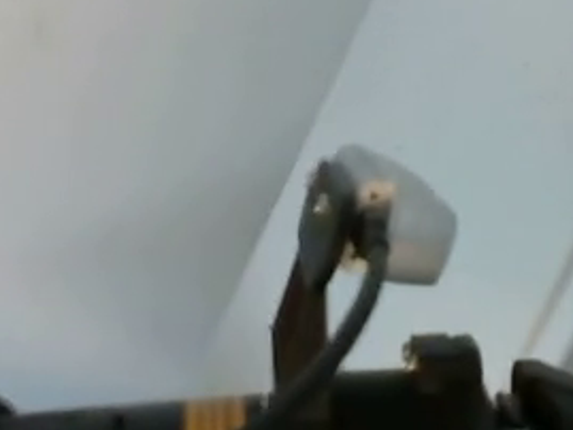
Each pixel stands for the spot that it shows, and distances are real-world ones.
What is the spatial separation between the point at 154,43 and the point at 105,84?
0.059m

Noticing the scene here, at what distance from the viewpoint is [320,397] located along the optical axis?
0.307m

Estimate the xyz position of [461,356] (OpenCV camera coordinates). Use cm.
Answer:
(4.4, 3.6, 32.4)

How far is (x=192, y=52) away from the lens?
4.032ft

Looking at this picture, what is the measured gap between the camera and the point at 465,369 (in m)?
0.320

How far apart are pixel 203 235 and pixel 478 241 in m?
0.610

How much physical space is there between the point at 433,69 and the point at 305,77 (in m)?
0.358

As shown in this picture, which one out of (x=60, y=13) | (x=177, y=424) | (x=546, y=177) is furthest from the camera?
(x=60, y=13)

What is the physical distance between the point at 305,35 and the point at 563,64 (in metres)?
0.578

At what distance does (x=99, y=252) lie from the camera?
1263 millimetres

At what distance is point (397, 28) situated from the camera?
3.387 feet

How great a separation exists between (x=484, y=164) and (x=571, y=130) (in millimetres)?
97

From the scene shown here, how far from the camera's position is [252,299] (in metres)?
1.188

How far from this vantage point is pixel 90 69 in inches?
47.94

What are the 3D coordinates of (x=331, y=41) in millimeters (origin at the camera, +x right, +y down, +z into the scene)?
(43, -165, 1247)

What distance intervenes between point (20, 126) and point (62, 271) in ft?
0.471

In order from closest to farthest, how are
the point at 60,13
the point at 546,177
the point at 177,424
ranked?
the point at 177,424
the point at 546,177
the point at 60,13

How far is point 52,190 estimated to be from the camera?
124.0 cm

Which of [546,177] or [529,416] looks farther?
[546,177]

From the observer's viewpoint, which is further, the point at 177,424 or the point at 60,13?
the point at 60,13

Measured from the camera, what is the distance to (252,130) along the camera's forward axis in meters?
1.253

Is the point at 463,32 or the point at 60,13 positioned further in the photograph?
the point at 60,13

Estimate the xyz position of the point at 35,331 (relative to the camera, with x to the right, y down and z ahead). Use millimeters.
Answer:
(-242, 113, 1272)
